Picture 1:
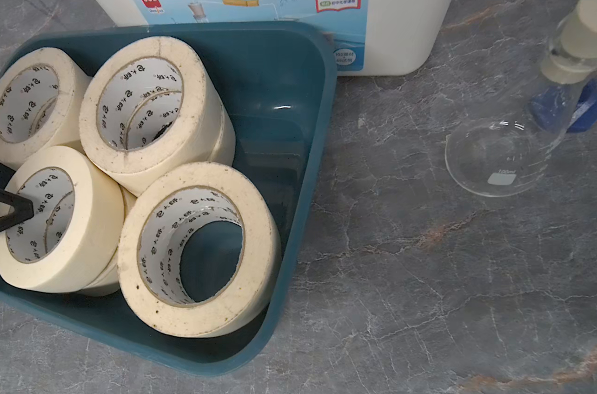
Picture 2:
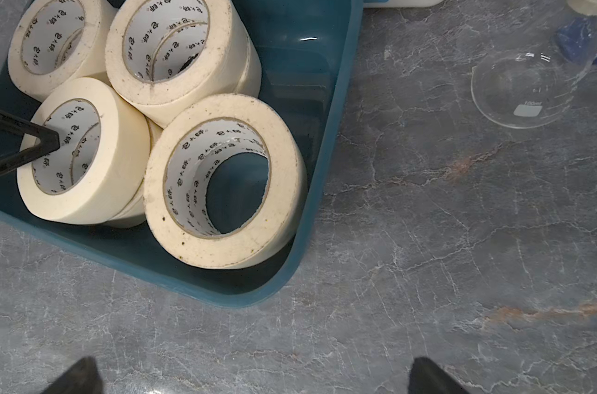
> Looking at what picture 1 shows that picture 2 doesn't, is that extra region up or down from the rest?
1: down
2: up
2
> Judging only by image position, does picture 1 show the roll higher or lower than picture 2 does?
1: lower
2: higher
1
